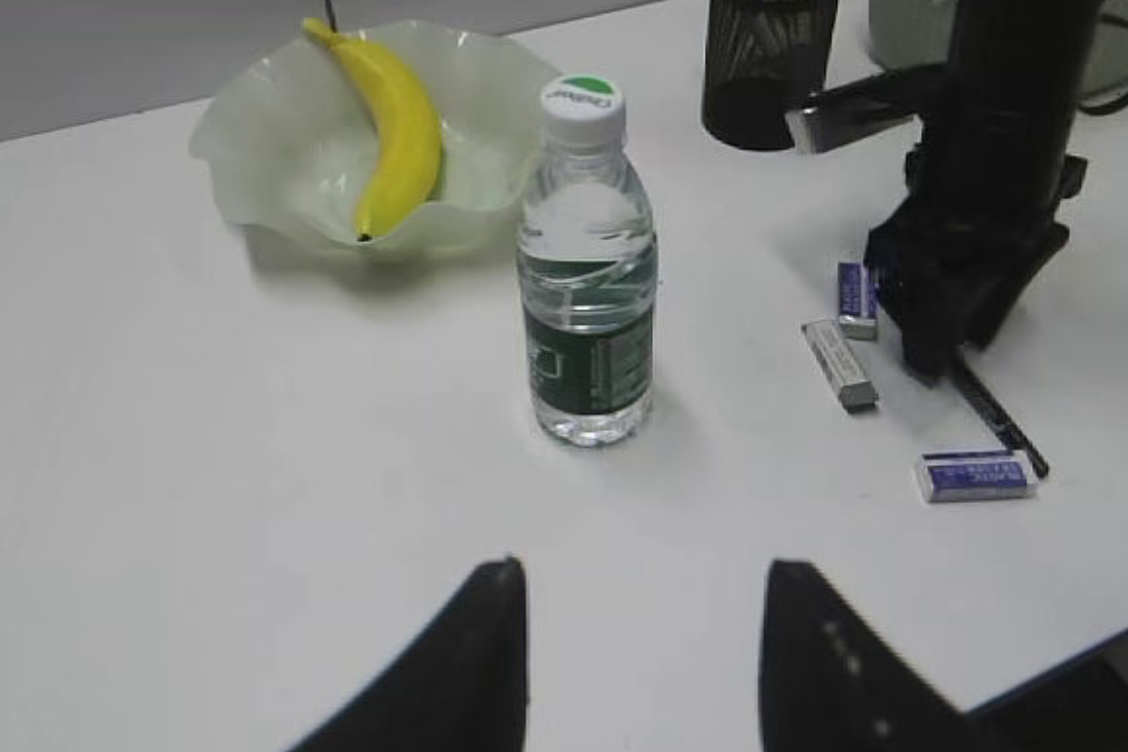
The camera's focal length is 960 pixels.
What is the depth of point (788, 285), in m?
0.534
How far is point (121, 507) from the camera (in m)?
0.426
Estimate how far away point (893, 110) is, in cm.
42.7
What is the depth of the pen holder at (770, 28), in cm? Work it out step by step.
Physical size: about 7.4 cm
Opposite edges: (707, 42), (828, 49)
Size in pixels = sqrt((828 - 707)^2 + (49 - 42)^2) = 121 px
Distance from the camera = focal length * physical size / size in pixels = 960 * 7.4 / 121 = 58.7 cm
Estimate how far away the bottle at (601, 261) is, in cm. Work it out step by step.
Physical size: about 5.5 cm
Opposite edges: (519, 261), (655, 261)
Size in pixels = 655 - 519 = 136 px
Distance from the camera = focal length * physical size / size in pixels = 960 * 5.5 / 136 = 38.8 cm
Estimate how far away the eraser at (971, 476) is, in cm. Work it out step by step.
Physical size: about 5.2 cm
Opposite edges: (918, 478), (1035, 474)
Size in pixels = sqrt((1035 - 918)^2 + (478 - 474)^2) = 117 px
Distance from the camera = focal length * physical size / size in pixels = 960 * 5.2 / 117 = 42.7 cm
